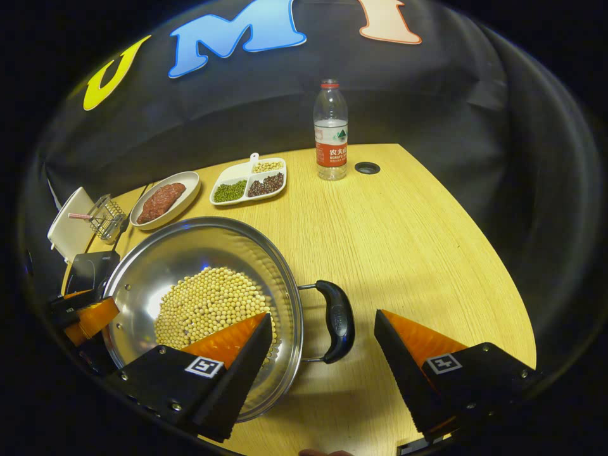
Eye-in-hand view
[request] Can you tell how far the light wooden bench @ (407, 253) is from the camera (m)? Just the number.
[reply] 0.238
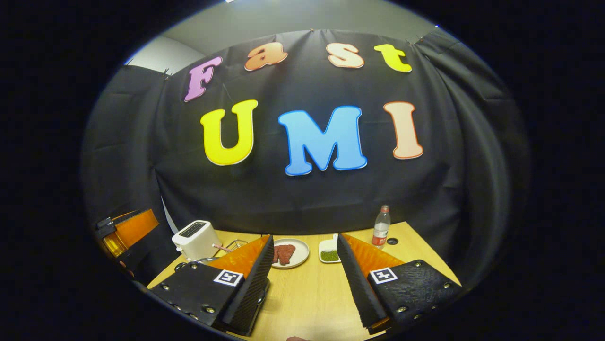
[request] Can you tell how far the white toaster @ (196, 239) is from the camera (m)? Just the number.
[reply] 0.440
